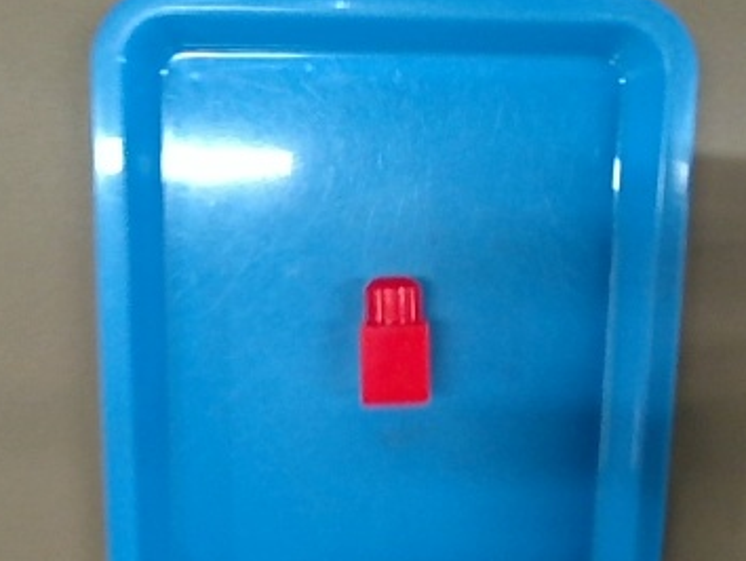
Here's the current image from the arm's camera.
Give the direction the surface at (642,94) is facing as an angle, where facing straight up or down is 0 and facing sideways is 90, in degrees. 65°
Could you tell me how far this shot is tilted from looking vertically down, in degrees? 6°
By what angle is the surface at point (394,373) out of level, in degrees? 1°
